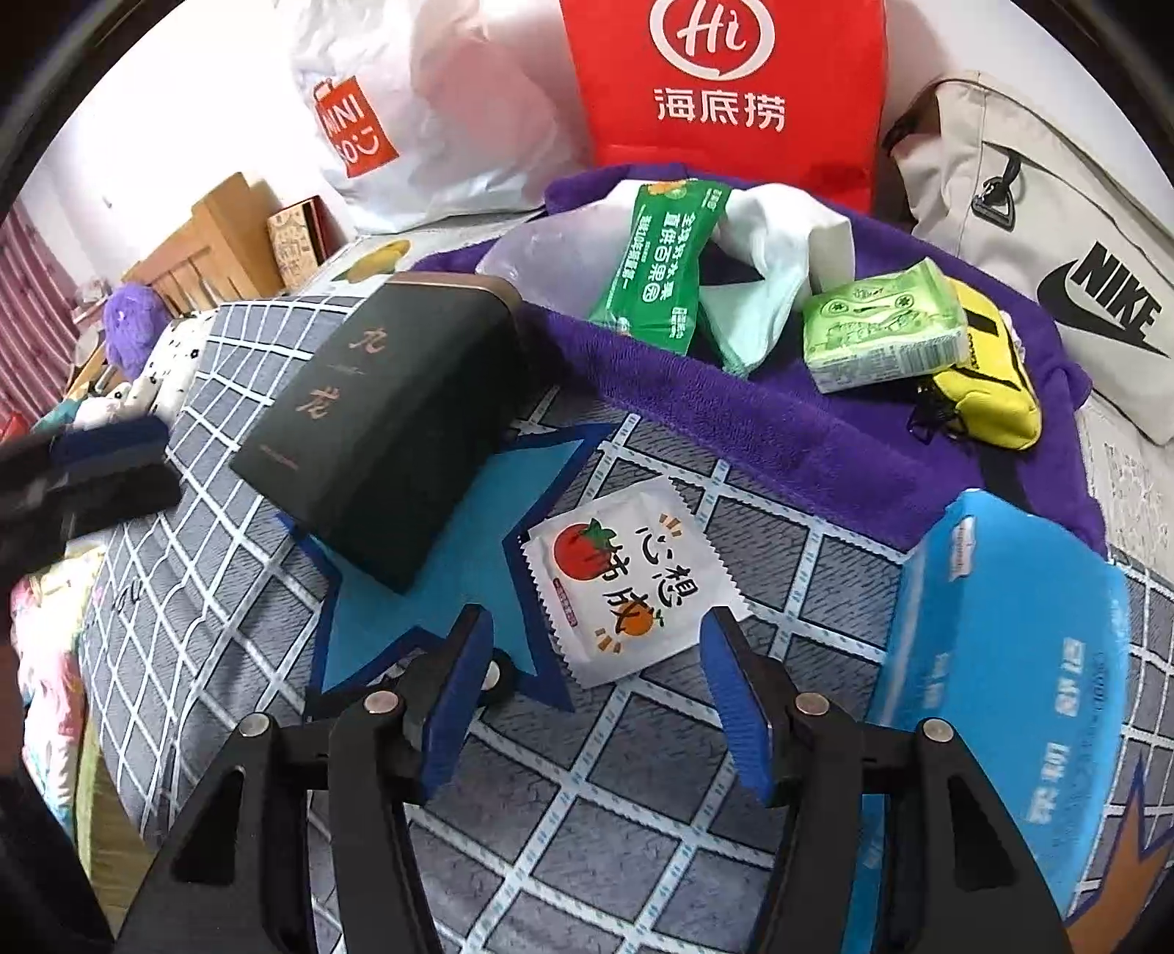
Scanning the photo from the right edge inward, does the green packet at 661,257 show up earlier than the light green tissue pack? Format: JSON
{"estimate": "no"}
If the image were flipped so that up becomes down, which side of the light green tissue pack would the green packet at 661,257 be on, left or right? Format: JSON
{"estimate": "left"}
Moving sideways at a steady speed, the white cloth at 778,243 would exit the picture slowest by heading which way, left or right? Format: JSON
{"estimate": "left"}
